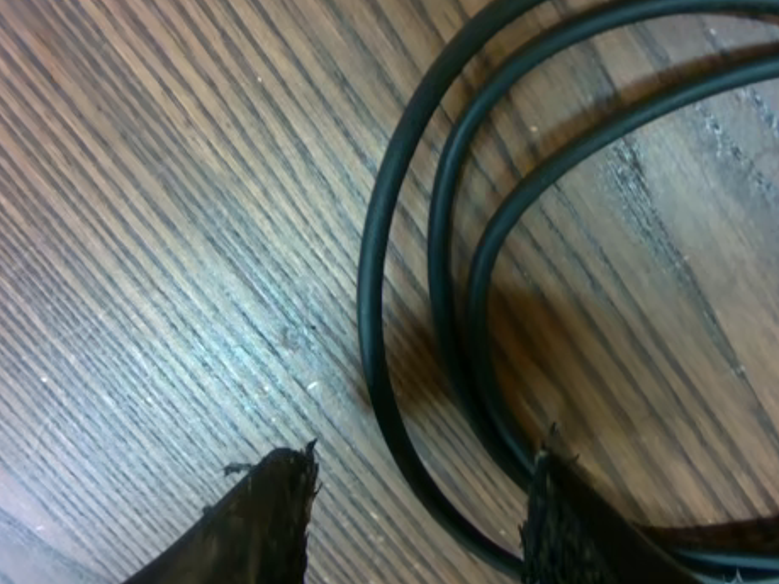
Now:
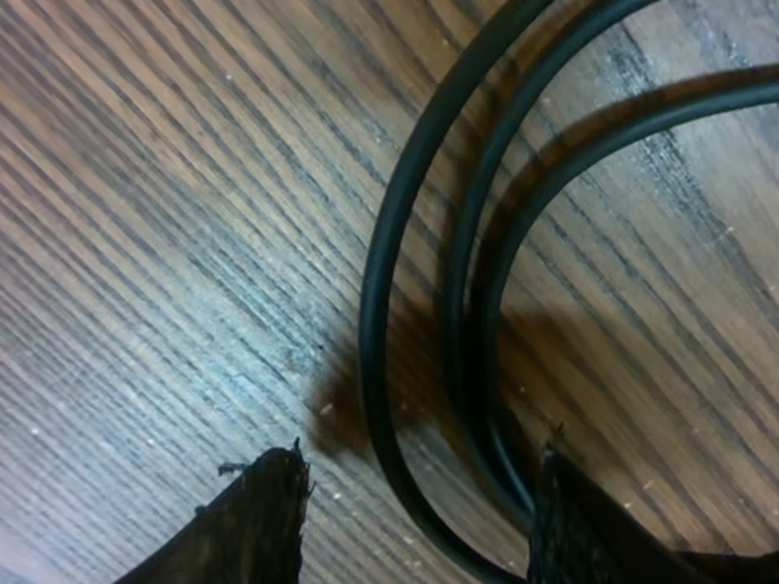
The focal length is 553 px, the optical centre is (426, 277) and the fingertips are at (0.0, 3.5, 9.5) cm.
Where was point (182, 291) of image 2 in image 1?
[195, 264]
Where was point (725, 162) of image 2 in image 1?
[685, 198]
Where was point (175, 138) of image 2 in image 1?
[206, 127]
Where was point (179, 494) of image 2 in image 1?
[169, 452]
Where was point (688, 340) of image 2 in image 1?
[641, 354]
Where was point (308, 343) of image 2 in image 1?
[302, 323]
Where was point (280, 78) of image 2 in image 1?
[304, 85]
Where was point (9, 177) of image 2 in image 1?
[54, 147]
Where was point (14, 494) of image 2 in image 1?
[18, 437]
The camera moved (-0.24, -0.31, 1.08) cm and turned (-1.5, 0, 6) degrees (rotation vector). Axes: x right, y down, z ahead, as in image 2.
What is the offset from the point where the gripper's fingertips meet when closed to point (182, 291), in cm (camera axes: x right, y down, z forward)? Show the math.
In image 1: (195, 264)
Lens distortion: small
Without the rotation = (195, 264) rotated by (1.5, 0, -6) degrees = (194, 274)
Disparity in y = 274 - 291 = -17 px
Pixels from centre = 274 - 277 = -3 px
Depth = (focal length * move down - pixels from centre * move ahead) / disparity = (553 * (-0.31) - (-3) * 1.08) / (-17) = (-171.43 - (-3.24)) / (-17) = -168.19 / (-17) = 9.9 cm
Right of the camera = (x - centre x) * depth / focal length = (182 - 426) * 9.9 / 553 = -4.4 cm
Down from the camera = (y - centre y) * depth / focal length = (291 - 277) * 9.9 / 553 = 0.3 cm
From the fingertips = (right, down, depth) - fingertips = (-4.4, 0.3, 9.9) - (0.0, 3.5, 9.5) = (-4.4, -3.2, 0.4) cm
Between the fingers? no
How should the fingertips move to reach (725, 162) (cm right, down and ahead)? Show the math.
In image 1: (685, 198)
Lens distortion: small
Without the rotation = (685, 198) rotated by (1.5, 0, -6) degrees = (676, 156)
Disparity in x = 676 - 725 = -49 px
Pixels from centre = 676 - 426 = 250 px
Depth = (focal length * move right - pixels from centre * move ahead) / disparity = (553 * (-0.24) - 250 * 1.08) / (-49) = (-132.72 - 270) / (-49) = -402.72 / (-49) = 8.2 cm
Right of the camera = (x - centre x) * depth / focal length = (725 - 426) * 8.2 / 553 = 4.4 cm
Down from the camera = (y - centre y) * depth / focal length = (162 - 277) * 8.2 / 553 = -1.7 cm
From the fingertips = (right, down, depth) - fingertips = (4.4, -1.7, 8.2) - (0.0, 3.5, 9.5) = (4.4, -5.2, -1.3) cm
Between the fingers? no
